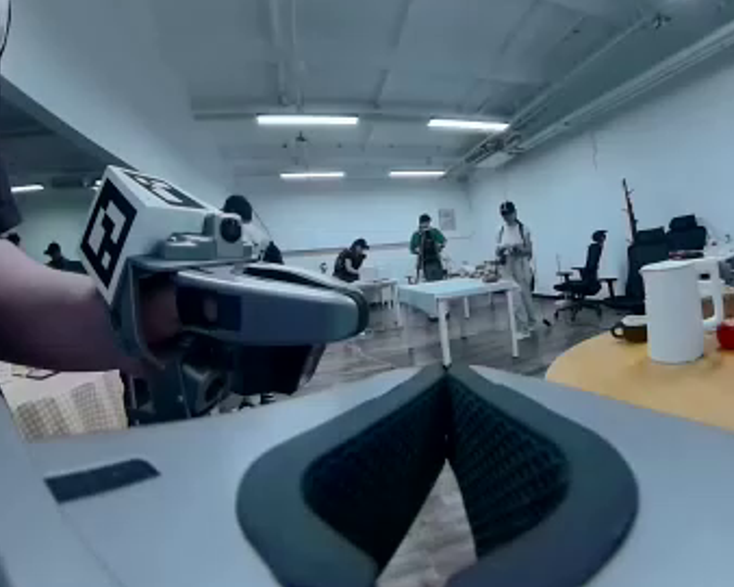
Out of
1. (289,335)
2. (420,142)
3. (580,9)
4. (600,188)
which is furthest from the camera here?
(420,142)

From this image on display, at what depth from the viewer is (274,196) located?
656.1cm

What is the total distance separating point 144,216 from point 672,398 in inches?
32.22

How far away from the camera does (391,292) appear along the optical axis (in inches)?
219.65

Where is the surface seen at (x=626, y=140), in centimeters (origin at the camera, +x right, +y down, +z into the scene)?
(343.1, -189.5, 314.4)

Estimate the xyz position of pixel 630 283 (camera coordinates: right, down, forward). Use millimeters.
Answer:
(2589, 48, 2658)

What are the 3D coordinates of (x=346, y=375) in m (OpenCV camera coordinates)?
(-0.221, 0.840, 3.551)

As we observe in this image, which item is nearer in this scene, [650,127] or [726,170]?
[726,170]

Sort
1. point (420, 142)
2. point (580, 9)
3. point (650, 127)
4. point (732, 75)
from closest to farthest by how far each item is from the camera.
point (732, 75) < point (580, 9) < point (650, 127) < point (420, 142)

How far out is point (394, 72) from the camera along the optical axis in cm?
387.4

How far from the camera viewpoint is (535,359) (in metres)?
2.964

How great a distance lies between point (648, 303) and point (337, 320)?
88.5 cm

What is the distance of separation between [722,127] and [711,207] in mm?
906

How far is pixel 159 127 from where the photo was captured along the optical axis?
375.0cm

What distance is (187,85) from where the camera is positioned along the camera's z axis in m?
3.931

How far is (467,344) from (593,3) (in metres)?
4.371

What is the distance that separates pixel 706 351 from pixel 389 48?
432.4 cm

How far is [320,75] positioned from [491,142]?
3173 mm

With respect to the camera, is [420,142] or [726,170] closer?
[726,170]

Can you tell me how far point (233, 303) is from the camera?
180mm

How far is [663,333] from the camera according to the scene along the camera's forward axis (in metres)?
0.633

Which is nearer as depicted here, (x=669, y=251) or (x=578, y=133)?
(x=669, y=251)

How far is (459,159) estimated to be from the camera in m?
6.091
